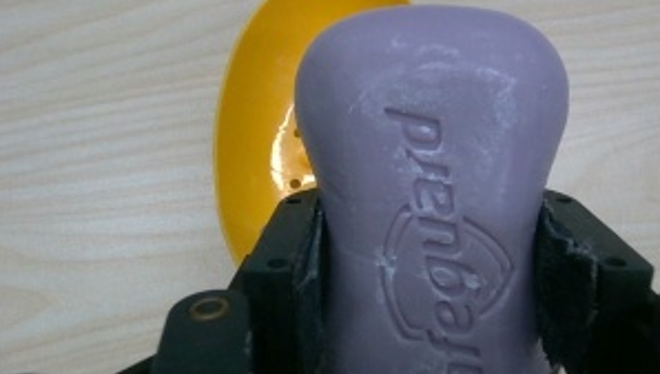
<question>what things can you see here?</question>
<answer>a purple bar of soap with raised lettering, a yellow dish behind it, black gripper jaws and a pale wood-grain surface.</answer>
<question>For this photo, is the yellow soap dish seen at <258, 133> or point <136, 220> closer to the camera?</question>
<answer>the yellow soap dish seen at <258, 133></answer>
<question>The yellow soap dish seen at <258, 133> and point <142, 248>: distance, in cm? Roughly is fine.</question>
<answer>about 7 cm</answer>
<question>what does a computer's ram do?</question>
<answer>it temporarily holds the data and programs the computer is using so they can be reached quickly.</answer>
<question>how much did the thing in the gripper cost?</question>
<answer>can't tell from a photo</answer>
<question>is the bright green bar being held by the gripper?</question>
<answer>the bar is held by the gripper, but it's a dull purple, not bright green.</answer>
